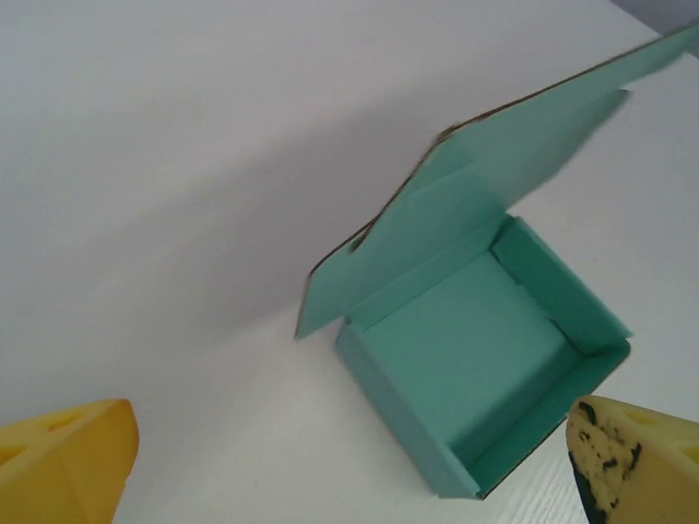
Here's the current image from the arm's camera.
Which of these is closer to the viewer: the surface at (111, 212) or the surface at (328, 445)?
The surface at (328, 445) sits closer.

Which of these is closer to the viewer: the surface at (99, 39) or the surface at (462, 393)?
The surface at (462, 393) sits closer.

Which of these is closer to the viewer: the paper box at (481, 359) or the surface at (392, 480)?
The surface at (392, 480) sits closer.

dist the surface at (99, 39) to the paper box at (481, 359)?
It's about 0.383 m.

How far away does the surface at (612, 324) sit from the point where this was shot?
Close to 0.265 m.

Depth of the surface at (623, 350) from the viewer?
The depth is 0.264 m.

